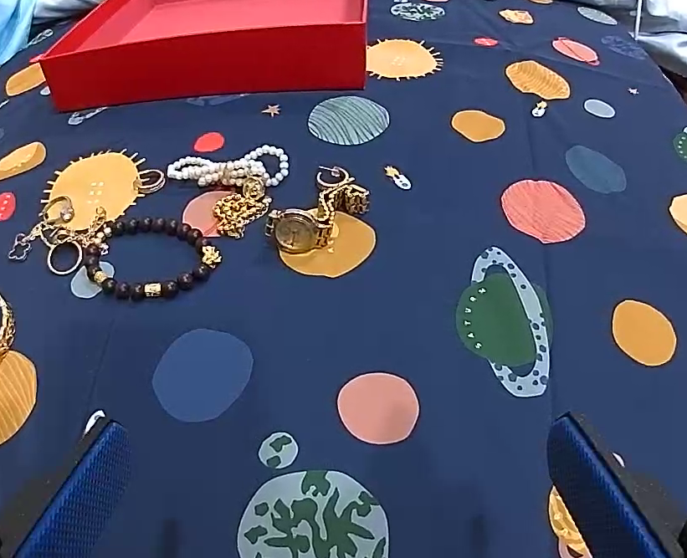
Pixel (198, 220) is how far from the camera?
26.2 cm.
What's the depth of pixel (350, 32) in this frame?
30.1 cm.
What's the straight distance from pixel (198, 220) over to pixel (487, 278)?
14.7 cm.
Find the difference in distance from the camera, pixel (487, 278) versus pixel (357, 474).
5.5 cm.
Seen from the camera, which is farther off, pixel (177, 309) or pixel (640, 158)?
Pixel (640, 158).
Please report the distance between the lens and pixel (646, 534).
6.9 cm.
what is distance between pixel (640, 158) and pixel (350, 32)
20.4 cm.
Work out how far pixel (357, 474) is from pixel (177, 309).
10.8 cm.
